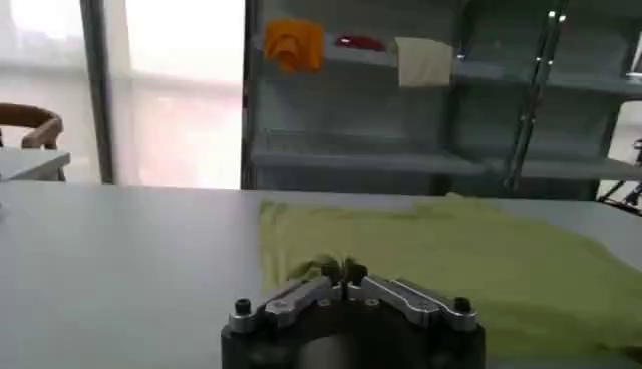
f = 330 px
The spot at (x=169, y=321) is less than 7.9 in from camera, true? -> No.
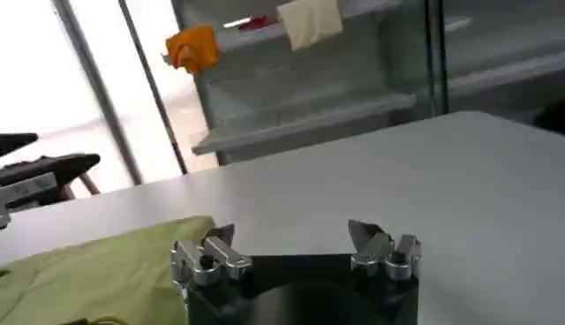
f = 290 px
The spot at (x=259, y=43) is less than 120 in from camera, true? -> Yes.
